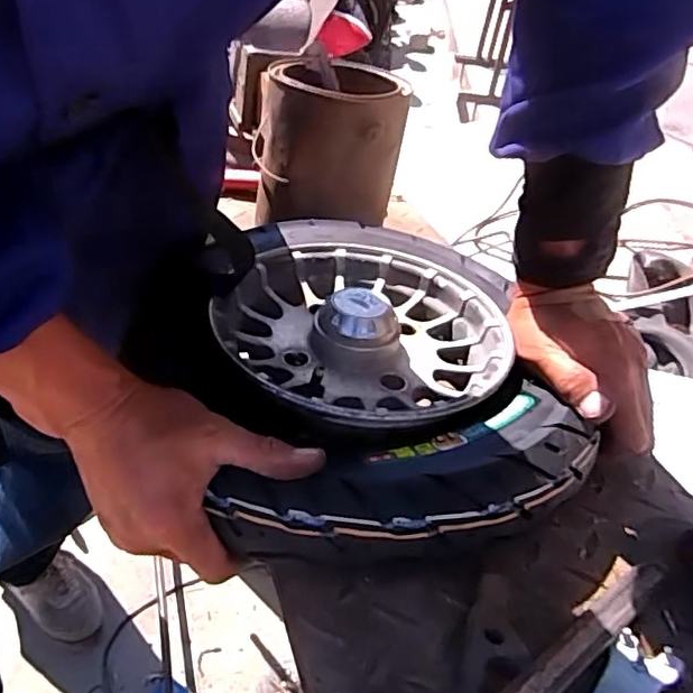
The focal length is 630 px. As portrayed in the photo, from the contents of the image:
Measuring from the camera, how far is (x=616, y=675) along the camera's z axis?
0.348m

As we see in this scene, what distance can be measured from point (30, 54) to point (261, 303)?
0.994ft

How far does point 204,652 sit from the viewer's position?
0.993 meters

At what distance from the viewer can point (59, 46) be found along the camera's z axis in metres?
0.216

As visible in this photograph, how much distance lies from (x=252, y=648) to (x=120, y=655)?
21.3 centimetres

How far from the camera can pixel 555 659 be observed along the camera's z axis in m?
0.343

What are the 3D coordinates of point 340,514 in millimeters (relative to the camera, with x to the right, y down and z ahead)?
(-6, 90, 339)

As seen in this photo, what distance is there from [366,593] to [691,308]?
1.170m

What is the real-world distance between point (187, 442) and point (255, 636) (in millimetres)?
805

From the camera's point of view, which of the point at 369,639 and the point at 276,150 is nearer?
the point at 369,639

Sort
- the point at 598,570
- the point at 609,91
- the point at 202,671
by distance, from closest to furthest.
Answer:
the point at 609,91
the point at 598,570
the point at 202,671

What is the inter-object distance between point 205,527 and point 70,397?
10.4cm

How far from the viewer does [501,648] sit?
343mm

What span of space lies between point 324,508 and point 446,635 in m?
0.098

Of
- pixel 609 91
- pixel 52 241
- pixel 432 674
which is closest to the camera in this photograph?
pixel 52 241

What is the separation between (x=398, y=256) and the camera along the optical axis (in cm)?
54.7

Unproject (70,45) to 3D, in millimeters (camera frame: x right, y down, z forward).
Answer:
(-102, -110, 219)

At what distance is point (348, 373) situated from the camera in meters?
0.441

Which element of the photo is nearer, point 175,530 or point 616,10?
point 175,530

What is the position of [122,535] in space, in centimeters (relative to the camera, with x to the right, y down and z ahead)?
(-12.6, 10.5, 33.5)

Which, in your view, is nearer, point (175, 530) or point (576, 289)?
point (175, 530)

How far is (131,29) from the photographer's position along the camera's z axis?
0.774 ft

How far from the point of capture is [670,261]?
1373 mm
